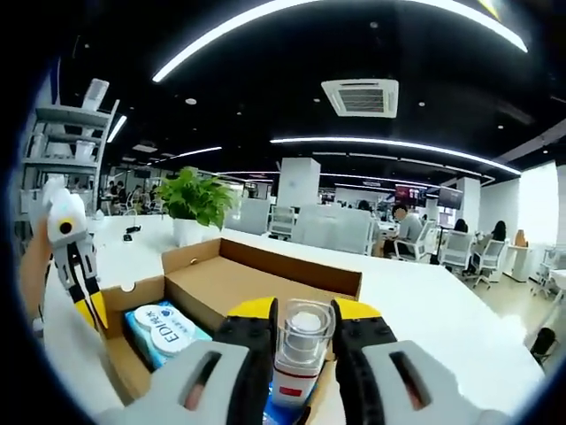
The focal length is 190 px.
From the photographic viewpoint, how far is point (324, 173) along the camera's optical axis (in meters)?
4.914

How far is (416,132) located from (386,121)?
64.8cm

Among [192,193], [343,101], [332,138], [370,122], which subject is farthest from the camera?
[332,138]

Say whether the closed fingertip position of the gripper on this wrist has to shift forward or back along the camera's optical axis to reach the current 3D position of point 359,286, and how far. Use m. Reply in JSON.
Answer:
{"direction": "forward", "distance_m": 0.133}

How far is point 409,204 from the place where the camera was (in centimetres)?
286.7

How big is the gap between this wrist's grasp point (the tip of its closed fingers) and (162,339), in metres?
0.194

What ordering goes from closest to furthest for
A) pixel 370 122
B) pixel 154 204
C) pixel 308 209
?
1. pixel 308 209
2. pixel 370 122
3. pixel 154 204

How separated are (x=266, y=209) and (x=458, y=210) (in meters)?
3.608

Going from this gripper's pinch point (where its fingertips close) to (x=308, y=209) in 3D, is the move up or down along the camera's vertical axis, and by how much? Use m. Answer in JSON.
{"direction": "up", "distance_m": 0.097}

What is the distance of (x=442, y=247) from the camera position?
224.2 cm

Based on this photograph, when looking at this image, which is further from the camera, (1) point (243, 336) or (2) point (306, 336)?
(2) point (306, 336)

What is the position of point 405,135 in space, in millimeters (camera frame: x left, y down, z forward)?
(-2004, -1501, 2848)

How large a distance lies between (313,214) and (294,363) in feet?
3.601

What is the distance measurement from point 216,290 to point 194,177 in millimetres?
600

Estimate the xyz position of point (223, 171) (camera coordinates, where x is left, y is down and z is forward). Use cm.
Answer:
(210.6, -125.2, 482.5)

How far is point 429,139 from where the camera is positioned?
2666 mm

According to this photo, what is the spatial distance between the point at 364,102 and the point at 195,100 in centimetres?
280.5

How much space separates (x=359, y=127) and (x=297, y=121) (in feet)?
3.772

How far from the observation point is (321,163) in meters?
5.029

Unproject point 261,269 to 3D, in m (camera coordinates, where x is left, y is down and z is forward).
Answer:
(0.070, 0.101, 0.338)

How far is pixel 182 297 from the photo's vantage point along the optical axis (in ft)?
0.729

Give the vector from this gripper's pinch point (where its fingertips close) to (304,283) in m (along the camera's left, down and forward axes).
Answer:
(0.001, 0.061, 0.179)

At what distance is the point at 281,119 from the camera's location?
3.136m

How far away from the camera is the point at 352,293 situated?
274mm

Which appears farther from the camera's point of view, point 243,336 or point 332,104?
point 332,104

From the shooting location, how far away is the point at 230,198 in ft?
2.487

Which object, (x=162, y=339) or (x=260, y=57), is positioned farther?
(x=260, y=57)
